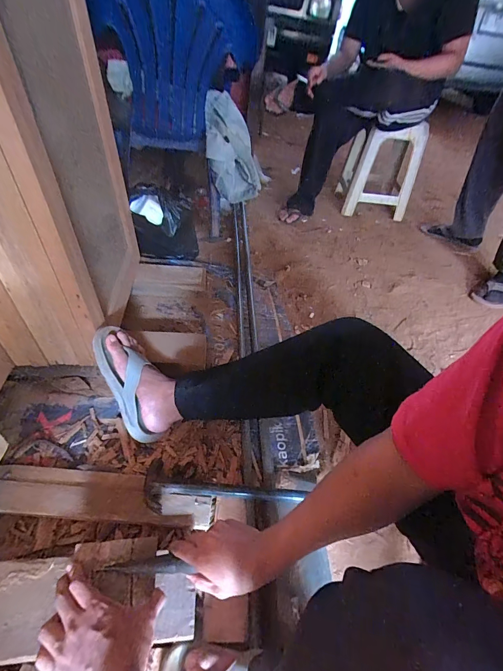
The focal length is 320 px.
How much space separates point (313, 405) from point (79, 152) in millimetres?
828

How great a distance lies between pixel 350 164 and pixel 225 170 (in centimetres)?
97.3

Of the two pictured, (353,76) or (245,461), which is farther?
(353,76)

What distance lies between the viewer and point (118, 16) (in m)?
0.858

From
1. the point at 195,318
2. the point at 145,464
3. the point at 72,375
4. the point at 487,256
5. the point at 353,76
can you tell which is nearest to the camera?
the point at 145,464

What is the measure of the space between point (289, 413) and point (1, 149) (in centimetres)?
62.4

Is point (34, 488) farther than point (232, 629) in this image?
Yes

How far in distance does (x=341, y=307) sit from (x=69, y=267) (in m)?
0.921

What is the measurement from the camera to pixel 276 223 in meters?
1.706

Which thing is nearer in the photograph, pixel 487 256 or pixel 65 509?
pixel 65 509

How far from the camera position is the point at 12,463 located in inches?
26.42

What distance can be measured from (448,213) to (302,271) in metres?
1.633

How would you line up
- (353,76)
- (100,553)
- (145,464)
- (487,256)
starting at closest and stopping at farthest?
(100,553) → (145,464) → (353,76) → (487,256)

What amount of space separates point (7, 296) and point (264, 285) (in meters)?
0.824

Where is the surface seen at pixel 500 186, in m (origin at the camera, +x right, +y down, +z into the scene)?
(1.128, -0.674, 1.457)

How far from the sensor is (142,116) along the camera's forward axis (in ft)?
3.804

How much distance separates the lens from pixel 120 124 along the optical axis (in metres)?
1.211

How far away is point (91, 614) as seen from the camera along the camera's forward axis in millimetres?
396

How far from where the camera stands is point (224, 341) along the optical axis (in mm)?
993

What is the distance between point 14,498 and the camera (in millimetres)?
612

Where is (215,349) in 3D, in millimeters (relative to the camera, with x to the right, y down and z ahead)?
(-108, 41, 967)

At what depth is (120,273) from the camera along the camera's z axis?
100.9cm

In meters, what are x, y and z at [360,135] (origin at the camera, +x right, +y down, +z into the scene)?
(0.555, -1.018, 1.641)
